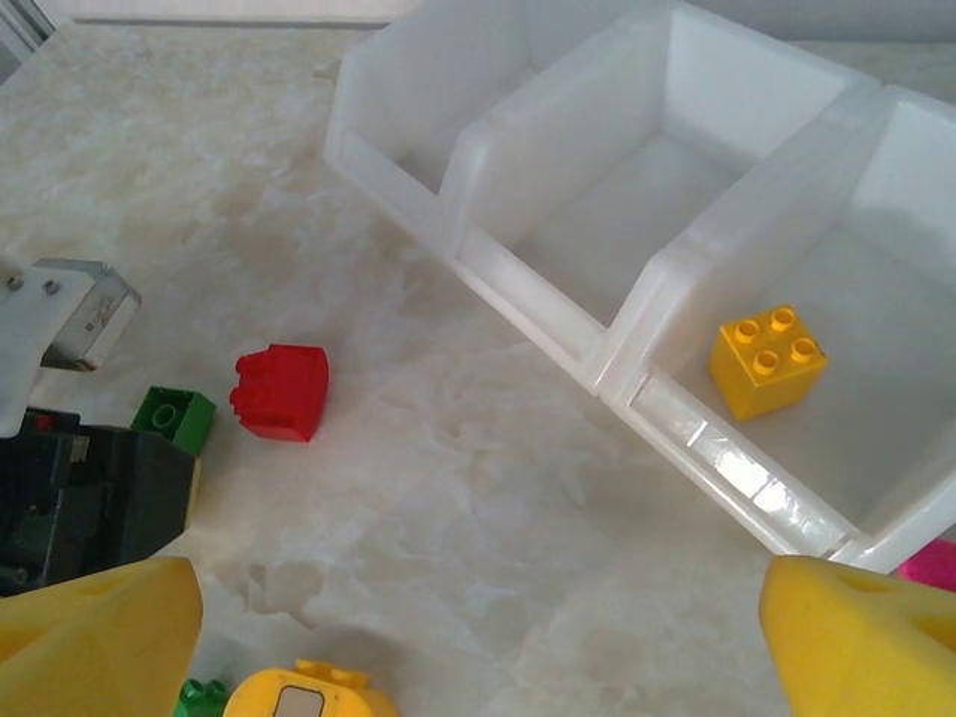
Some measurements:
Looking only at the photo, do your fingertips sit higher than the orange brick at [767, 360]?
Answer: no
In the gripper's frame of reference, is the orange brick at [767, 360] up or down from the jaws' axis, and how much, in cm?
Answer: down by 3cm
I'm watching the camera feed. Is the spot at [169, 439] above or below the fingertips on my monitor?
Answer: above
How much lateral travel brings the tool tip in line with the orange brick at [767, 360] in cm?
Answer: right by 12cm
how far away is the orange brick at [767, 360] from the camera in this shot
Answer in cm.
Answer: 24cm
